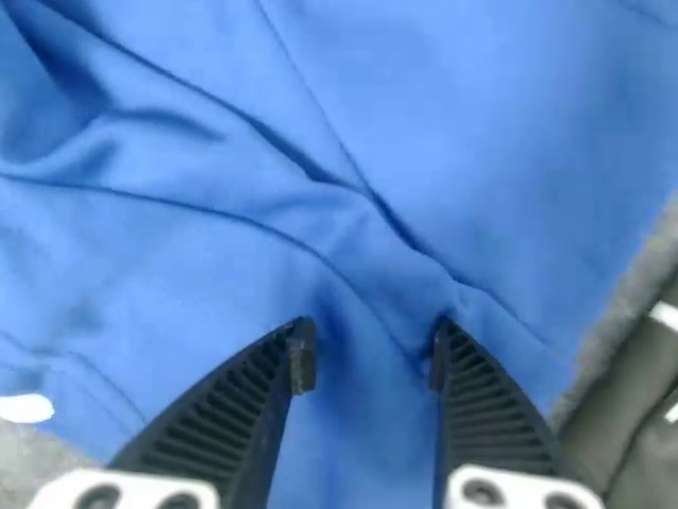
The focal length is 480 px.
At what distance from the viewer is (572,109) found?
0.12 metres

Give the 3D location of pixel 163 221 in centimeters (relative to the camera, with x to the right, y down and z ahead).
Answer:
(-4.7, -0.9, 12.2)

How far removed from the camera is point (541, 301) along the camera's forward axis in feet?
0.44

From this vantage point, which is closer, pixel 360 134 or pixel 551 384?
pixel 360 134

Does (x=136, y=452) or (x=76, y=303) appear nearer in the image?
(x=136, y=452)

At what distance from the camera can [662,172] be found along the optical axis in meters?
0.13

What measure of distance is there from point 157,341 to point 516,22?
0.404 feet

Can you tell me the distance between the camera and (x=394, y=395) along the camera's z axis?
0.14m

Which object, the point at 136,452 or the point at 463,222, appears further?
the point at 463,222

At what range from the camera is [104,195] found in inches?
4.72

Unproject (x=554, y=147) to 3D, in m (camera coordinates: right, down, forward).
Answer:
(0.054, -0.028, 0.127)

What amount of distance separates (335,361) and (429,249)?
0.133 ft

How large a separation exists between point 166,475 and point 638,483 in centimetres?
13.1

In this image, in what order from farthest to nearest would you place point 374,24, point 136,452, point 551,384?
point 551,384
point 374,24
point 136,452

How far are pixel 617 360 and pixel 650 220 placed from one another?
42 millimetres

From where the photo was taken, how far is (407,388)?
0.14m

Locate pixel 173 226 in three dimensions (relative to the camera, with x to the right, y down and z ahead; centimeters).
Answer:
(-4.5, -0.7, 12.2)

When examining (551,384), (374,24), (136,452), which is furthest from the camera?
(551,384)

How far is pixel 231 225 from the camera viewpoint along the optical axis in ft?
0.40

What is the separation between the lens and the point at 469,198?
12.5 cm

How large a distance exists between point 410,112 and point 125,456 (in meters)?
0.10

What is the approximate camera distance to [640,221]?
0.14m
